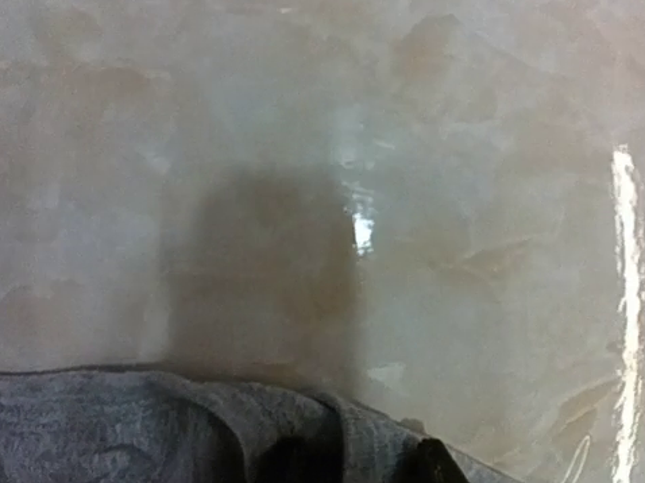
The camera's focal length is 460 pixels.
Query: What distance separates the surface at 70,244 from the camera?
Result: 10.3 cm
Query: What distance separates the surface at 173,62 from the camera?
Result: 10.4 cm
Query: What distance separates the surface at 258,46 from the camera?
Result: 10.4 cm
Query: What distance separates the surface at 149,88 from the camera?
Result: 10.4 cm
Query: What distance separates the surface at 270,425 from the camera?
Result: 10.0 cm
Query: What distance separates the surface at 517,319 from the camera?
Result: 10.3 cm
